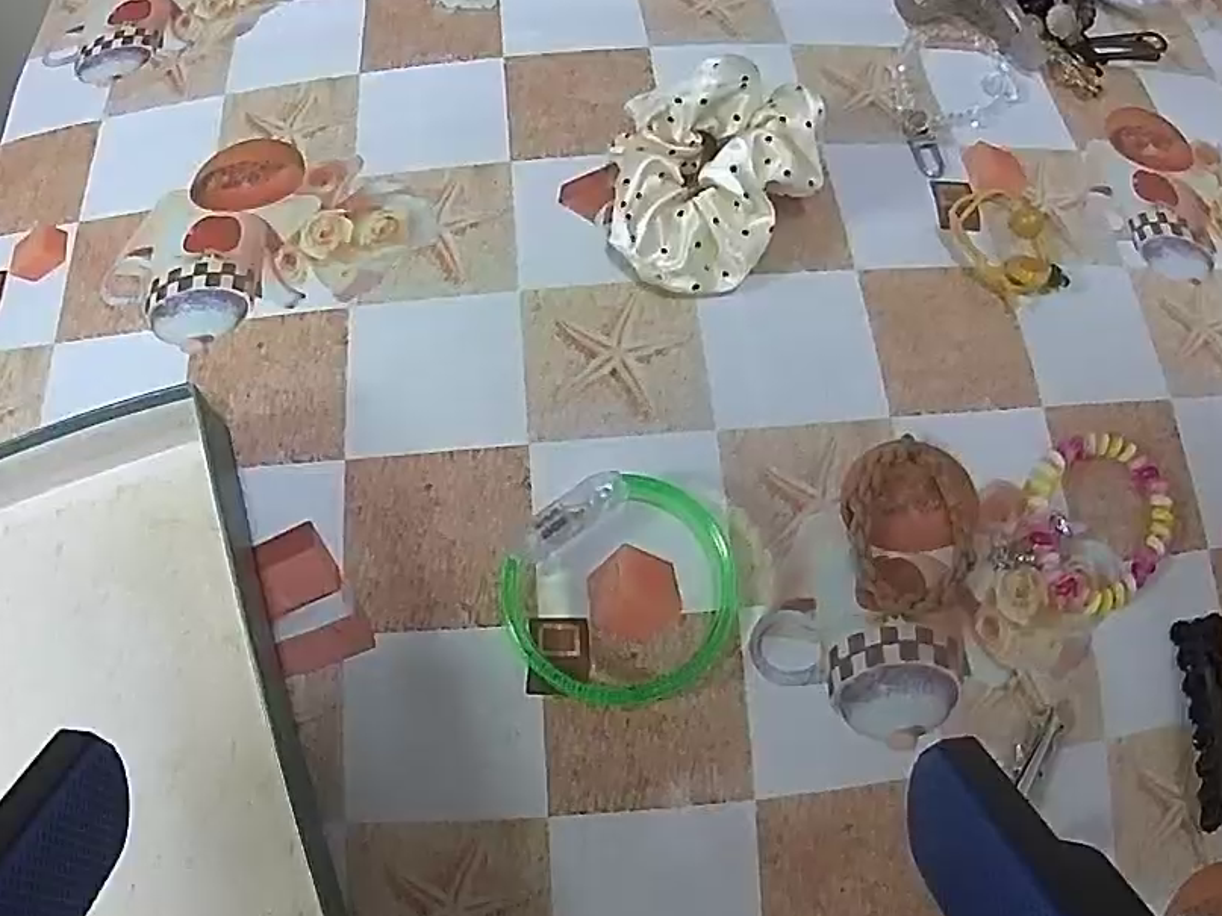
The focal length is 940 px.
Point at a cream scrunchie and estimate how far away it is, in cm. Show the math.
Location: (707, 150)
Opposite edges: (628, 102), (773, 225)
Size in the image = √((773 − 628)² + (225 − 102)²) = 190 px
True size ≈ 7.0 cm
Depth = focal length × true size ÷ size in the image = 940 × 7.0 ÷ 190 = 34.6 cm
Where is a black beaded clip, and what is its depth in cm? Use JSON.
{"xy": [1203, 650], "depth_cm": 27.1}
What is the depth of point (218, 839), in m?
0.28
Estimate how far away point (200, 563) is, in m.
0.32
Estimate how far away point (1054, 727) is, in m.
0.27
